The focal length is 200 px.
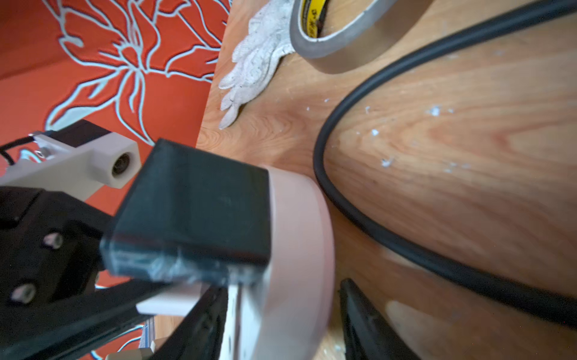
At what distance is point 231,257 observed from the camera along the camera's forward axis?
0.072 meters

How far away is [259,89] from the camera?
0.756 ft

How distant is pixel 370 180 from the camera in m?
0.105

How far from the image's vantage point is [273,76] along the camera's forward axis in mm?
220

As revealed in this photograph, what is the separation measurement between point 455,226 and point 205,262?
0.301 feet

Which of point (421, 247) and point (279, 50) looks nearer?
point (421, 247)

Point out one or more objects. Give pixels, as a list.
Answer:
- socket (300, 218)

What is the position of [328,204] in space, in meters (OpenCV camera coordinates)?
(0.028, 0.017, 0.123)

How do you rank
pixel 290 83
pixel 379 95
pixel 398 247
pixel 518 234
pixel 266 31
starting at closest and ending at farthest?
pixel 518 234
pixel 398 247
pixel 379 95
pixel 290 83
pixel 266 31

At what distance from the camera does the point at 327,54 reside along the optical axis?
4.76 inches

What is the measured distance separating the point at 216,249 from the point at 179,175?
33mm

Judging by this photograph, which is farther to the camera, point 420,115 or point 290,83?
point 290,83

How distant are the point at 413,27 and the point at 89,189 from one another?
0.205 meters

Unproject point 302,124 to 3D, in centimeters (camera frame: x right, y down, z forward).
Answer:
(1.6, -3.8, 16.2)

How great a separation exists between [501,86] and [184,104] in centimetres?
54.2

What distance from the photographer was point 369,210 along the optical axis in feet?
0.336

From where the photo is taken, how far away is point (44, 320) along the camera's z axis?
0.267ft

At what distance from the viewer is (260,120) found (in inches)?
8.80
